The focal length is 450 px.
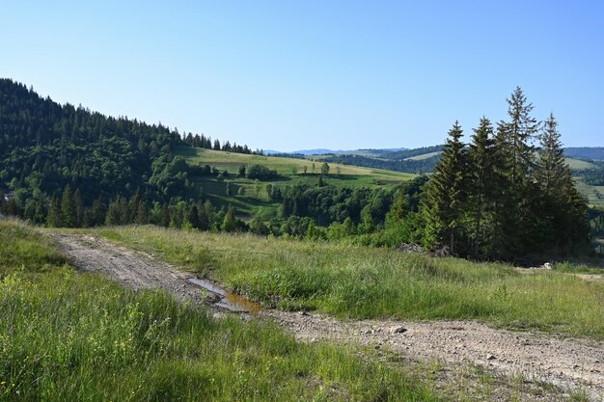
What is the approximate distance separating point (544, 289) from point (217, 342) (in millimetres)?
10503

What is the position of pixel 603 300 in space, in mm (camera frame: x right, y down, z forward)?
(7913, 2608, 11797)

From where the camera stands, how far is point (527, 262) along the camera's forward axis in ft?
107

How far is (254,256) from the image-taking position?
1673cm

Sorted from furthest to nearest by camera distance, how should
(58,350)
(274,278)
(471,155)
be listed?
(471,155) → (274,278) → (58,350)

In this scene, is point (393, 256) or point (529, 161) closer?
point (393, 256)

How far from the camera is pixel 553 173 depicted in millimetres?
40781

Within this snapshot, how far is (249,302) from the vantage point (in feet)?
38.4

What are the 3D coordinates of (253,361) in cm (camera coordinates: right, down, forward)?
(-66, 218, 609)

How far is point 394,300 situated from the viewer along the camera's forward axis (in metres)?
10.9

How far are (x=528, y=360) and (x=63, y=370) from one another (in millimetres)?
6579

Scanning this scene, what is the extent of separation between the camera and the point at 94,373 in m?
4.94

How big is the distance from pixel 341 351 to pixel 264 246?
14727 millimetres

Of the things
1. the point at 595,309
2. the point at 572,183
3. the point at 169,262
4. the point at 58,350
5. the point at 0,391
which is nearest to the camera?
the point at 0,391

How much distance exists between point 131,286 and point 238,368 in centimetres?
672

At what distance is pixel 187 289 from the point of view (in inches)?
474

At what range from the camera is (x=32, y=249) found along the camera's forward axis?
14195mm

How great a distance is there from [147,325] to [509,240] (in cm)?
3085

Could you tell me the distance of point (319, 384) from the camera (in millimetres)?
5609

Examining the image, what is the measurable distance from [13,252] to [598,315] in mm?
15756

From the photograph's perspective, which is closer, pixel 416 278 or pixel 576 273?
pixel 416 278

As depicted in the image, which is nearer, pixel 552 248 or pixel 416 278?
pixel 416 278

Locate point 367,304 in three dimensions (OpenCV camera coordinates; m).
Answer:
(1.55, 2.46, 10.70)
